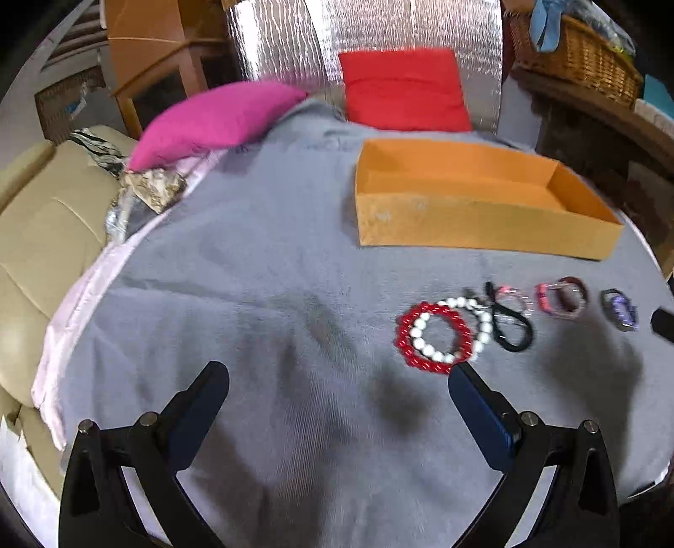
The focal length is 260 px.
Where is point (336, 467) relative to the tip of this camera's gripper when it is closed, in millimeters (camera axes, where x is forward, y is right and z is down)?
(17, 0, 89)

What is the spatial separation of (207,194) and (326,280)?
0.359m

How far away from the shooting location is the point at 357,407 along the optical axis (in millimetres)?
175

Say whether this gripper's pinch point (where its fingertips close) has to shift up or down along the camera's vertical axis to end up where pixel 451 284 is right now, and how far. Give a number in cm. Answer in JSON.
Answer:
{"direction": "up", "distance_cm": 3.9}

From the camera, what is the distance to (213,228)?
35.7 cm

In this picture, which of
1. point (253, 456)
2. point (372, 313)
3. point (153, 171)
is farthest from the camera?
point (153, 171)

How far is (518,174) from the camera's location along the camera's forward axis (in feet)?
1.111

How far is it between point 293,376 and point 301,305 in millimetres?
72

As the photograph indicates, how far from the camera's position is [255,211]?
37.0 cm

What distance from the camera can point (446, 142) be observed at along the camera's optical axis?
13.26 inches

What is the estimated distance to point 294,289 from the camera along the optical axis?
10.18 inches

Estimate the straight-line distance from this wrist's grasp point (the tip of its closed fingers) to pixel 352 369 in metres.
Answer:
0.073

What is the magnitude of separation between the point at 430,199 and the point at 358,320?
0.132m

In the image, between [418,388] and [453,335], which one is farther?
[453,335]

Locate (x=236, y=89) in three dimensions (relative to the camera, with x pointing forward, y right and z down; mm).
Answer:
(461, -249, -491)

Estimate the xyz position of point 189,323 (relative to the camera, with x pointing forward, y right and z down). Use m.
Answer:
(0.240, -0.156, 0.037)

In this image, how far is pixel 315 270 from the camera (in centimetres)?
27.3

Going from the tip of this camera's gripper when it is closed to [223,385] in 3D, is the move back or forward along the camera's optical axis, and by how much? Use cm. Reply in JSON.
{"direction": "back", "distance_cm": 3.3}

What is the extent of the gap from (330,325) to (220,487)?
0.555 ft

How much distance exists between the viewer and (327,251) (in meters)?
0.291

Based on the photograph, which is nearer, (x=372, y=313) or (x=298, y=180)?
(x=372, y=313)

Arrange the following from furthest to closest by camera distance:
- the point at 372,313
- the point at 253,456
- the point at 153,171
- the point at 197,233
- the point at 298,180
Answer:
the point at 153,171
the point at 298,180
the point at 197,233
the point at 372,313
the point at 253,456

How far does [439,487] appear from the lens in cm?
12.7

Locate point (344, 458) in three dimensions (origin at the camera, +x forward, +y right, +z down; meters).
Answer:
(0.152, 0.006, 0.117)

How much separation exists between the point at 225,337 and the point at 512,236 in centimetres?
31.5

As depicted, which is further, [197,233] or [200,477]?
[197,233]

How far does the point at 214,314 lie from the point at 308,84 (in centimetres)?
94.9
